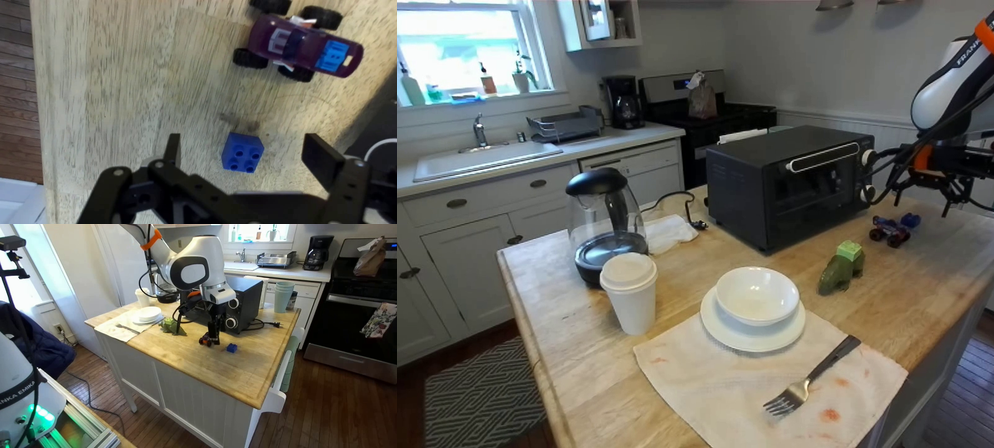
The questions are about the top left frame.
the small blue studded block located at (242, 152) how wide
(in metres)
Around 0.037 m across.

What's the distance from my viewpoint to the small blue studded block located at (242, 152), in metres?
Estimated at 0.210 m.

